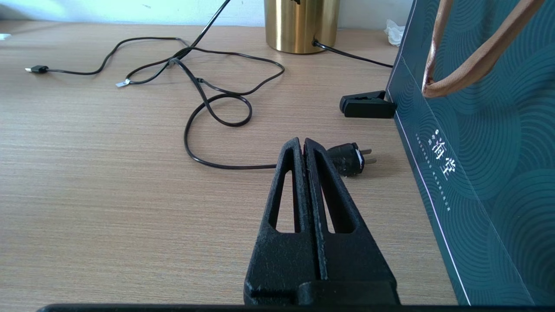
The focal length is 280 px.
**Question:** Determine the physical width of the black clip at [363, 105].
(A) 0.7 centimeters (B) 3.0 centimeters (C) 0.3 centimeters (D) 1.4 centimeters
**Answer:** (B) 3.0 centimeters

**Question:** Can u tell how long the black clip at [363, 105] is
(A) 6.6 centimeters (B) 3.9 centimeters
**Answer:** (A) 6.6 centimeters

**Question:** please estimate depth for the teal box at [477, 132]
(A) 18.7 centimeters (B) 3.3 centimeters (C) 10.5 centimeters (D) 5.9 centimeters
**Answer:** (A) 18.7 centimeters

